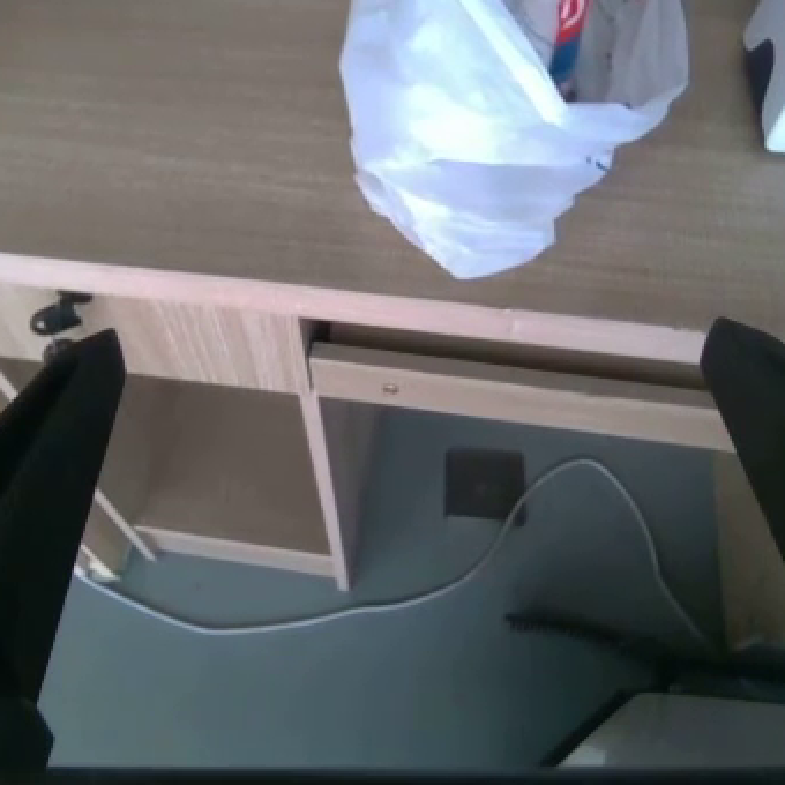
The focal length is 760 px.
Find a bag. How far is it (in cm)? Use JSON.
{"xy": [481, 153], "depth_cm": 33.4}
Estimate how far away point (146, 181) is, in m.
0.450
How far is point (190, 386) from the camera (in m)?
1.062
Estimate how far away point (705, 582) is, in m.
1.012
